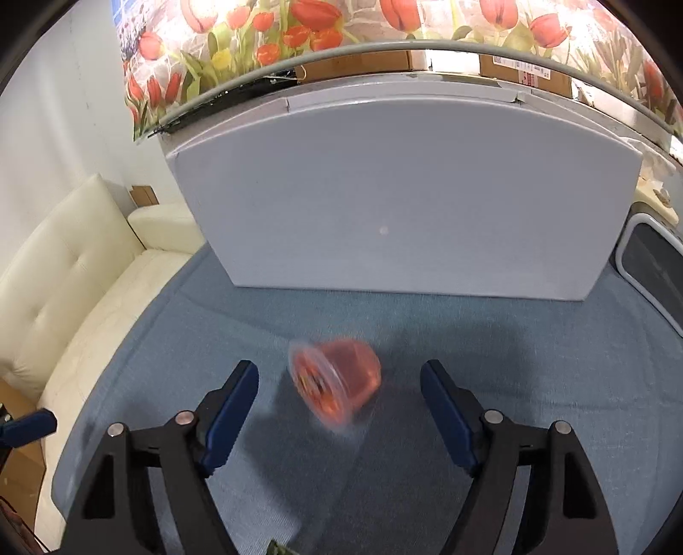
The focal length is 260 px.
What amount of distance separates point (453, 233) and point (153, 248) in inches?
45.24

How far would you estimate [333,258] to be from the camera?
15.8cm

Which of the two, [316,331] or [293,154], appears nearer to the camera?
[293,154]

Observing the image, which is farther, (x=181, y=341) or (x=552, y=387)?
(x=181, y=341)

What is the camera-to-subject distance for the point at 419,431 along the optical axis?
0.362ft

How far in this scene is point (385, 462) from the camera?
10.4cm

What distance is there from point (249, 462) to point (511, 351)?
0.157 metres

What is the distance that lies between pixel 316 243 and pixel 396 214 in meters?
0.050

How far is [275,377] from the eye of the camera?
0.475 feet

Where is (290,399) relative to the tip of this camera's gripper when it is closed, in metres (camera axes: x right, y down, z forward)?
(-0.027, 0.021, 0.005)

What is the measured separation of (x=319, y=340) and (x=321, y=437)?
0.059 meters

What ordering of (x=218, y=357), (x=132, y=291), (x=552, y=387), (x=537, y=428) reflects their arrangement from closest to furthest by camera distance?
(x=537, y=428), (x=552, y=387), (x=218, y=357), (x=132, y=291)

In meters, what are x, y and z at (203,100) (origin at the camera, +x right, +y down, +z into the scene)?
(-0.268, -0.388, 0.368)

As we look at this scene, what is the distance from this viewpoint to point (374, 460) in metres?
0.105

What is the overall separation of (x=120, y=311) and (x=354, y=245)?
2.875ft

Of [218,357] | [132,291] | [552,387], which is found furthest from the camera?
[132,291]

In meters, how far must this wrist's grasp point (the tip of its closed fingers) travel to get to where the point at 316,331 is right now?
0.038

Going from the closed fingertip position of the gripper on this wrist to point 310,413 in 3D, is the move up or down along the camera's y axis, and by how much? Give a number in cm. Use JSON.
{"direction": "down", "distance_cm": 2.5}

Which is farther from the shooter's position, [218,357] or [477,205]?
[218,357]

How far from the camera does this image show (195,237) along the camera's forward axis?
0.683 m

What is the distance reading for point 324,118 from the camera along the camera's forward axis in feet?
0.308

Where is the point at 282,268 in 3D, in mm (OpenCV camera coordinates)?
(-37, -17, 175)

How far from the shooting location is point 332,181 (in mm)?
118

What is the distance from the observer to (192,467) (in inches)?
1.99

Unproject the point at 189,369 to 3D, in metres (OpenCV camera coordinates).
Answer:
(-0.103, 0.052, 0.157)

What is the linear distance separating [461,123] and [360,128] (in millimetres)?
43

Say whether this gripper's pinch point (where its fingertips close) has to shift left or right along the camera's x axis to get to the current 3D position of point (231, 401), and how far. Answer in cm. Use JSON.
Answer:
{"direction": "left", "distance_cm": 3.9}
